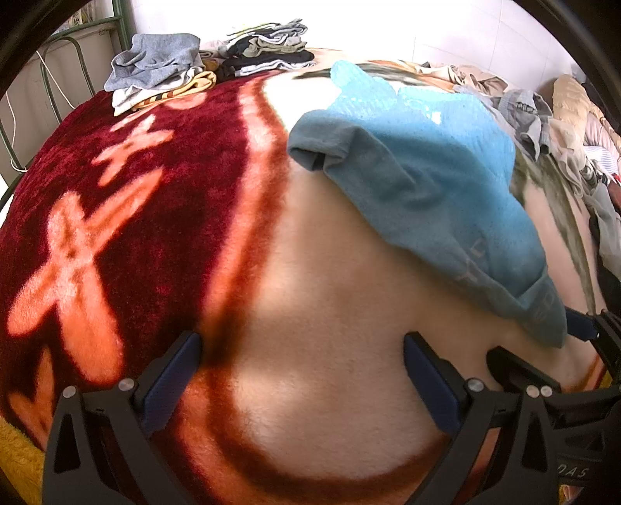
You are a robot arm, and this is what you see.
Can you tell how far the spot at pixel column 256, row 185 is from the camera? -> About 12.6 cm.
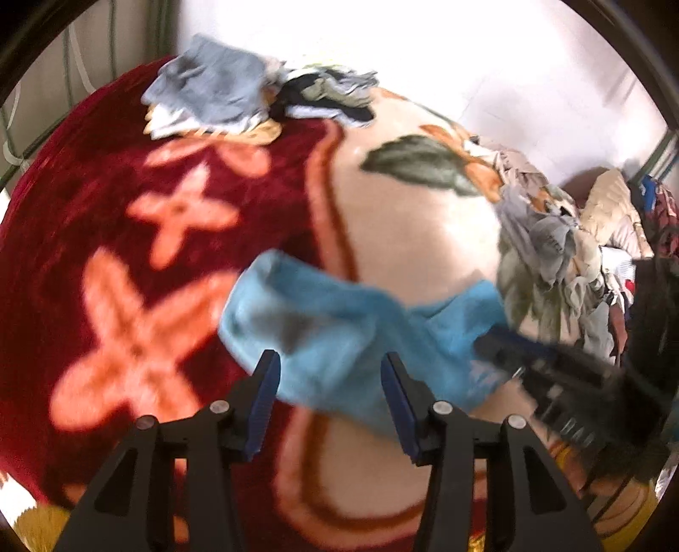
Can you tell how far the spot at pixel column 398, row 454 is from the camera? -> About 16.0 cm.
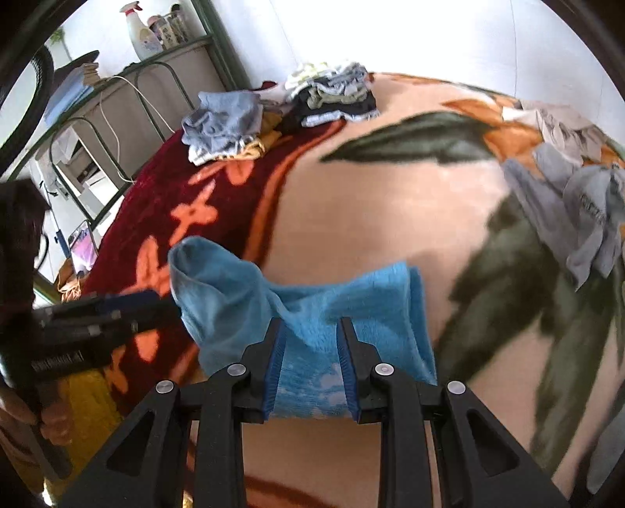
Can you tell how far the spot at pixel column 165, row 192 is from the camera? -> About 34.2 cm.
